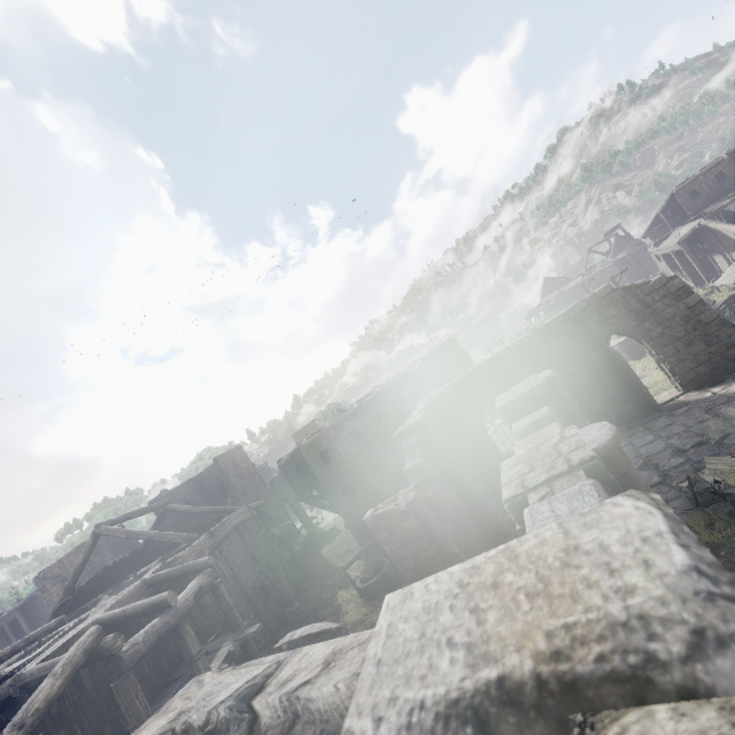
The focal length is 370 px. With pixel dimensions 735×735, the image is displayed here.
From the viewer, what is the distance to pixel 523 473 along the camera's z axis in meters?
5.15

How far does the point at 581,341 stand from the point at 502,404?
10913mm

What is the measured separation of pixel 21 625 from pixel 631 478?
62426mm

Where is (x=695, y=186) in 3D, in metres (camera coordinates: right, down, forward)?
(34.77, -19.18, 38.97)

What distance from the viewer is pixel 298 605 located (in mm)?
16844

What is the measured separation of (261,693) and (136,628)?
15.3 metres

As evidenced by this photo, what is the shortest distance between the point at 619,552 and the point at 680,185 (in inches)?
2180

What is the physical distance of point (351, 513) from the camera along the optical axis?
23750 mm

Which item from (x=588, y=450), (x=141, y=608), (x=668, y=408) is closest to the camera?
(x=588, y=450)

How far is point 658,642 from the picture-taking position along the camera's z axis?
44 centimetres

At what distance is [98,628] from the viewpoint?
29.2ft

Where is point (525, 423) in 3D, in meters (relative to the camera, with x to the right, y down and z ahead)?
(3.00, 1.06, 6.99)

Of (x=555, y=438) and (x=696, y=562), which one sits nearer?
(x=696, y=562)

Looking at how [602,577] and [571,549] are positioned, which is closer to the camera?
[602,577]

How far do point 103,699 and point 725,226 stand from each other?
148 feet

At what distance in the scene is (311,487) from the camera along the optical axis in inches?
1021

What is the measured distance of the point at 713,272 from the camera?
33.3 metres

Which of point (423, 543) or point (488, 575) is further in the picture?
point (423, 543)

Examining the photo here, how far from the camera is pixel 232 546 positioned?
19031mm

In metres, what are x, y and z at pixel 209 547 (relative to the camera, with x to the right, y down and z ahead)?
(-7.43, 8.45, 17.28)

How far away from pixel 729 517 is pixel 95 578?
2669cm

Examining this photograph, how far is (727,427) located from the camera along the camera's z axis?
498 inches

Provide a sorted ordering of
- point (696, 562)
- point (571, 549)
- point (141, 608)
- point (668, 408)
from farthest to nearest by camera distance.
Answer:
point (668, 408) → point (141, 608) → point (571, 549) → point (696, 562)
